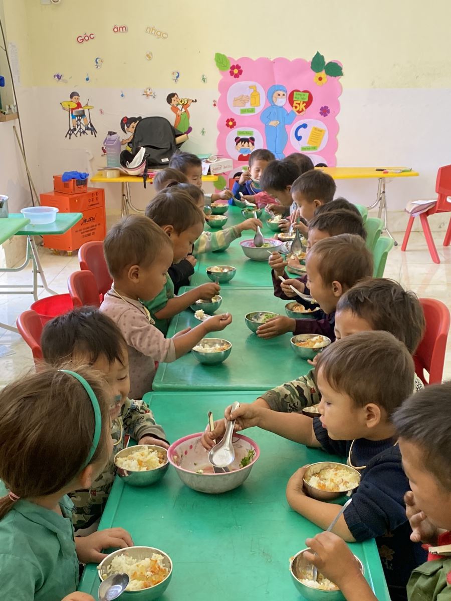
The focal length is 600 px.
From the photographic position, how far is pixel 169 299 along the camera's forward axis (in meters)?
2.35

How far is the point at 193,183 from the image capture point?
4.20 m

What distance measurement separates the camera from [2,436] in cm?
97

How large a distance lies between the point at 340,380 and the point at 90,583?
0.61 meters

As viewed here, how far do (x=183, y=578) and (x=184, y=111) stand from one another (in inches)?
230

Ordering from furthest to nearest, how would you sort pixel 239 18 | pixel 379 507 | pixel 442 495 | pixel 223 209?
pixel 239 18, pixel 223 209, pixel 379 507, pixel 442 495

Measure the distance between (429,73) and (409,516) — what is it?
20.5 ft

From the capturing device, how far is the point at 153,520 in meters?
1.19

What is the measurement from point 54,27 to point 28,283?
2.74m

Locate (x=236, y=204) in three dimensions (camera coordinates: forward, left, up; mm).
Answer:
(4766, -86, 767)

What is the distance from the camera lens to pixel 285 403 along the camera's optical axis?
5.27ft

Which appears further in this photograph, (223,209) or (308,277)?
(223,209)

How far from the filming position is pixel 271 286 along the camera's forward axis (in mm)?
2742

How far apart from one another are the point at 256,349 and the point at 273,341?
104 millimetres

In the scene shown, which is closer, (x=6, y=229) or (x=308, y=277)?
(x=308, y=277)

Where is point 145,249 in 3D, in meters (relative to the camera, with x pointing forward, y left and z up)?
(1.94, 0.26, 0.17)

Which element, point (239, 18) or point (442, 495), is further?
point (239, 18)

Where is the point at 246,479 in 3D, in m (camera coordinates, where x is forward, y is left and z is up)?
(1.30, -0.05, -0.39)

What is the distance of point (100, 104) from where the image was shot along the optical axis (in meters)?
6.24

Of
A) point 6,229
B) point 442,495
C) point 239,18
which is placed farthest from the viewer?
point 239,18

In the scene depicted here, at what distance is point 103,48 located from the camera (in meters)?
6.07

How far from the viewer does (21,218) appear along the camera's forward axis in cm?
382

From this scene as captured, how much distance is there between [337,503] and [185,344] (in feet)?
2.73
